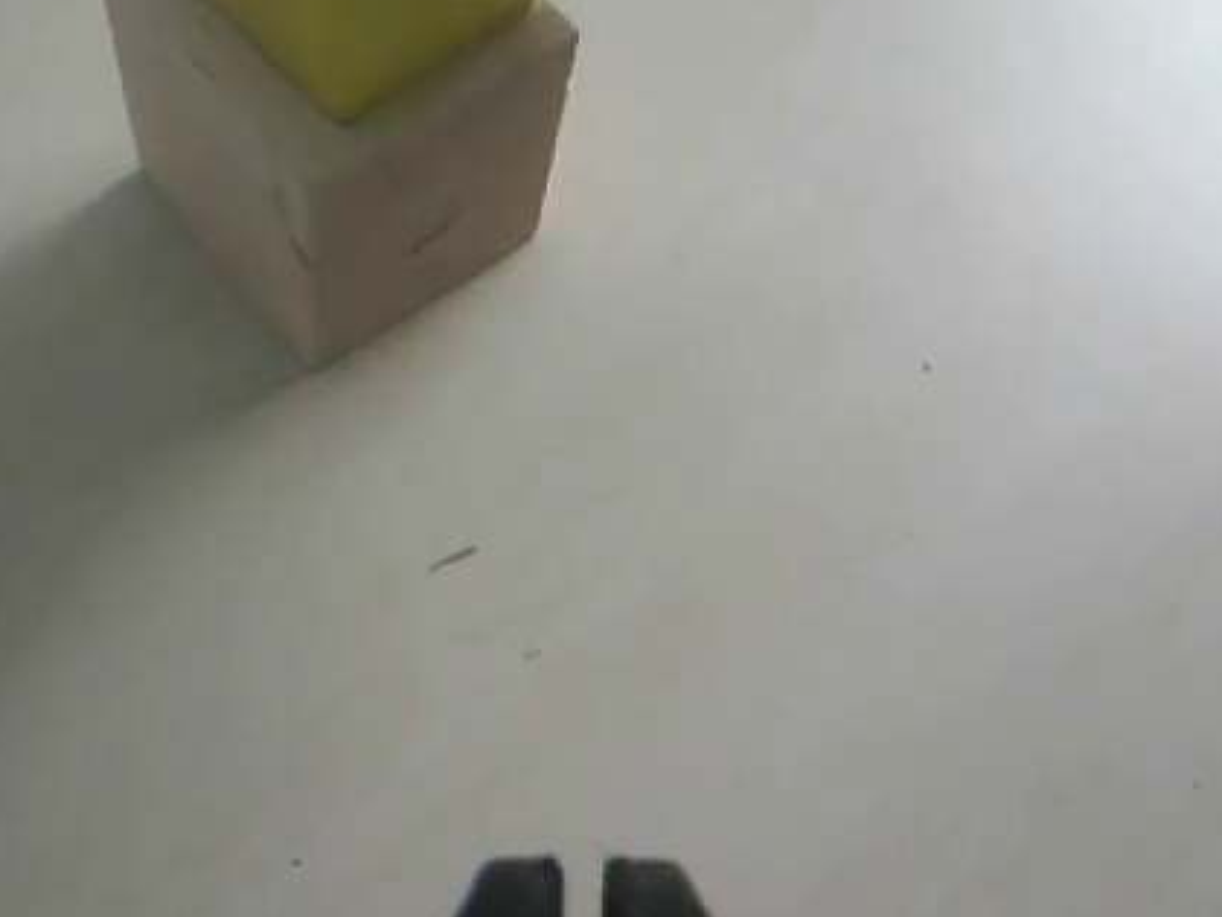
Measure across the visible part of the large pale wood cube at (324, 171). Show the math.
Real size ≈ 10.7 cm
Opposite edges: (137, 148), (542, 199)
Apparent size = sqrt((542 - 137)^2 + (199 - 148)^2) = 408 px
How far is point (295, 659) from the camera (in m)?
0.351
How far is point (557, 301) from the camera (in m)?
0.402
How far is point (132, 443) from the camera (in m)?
0.366
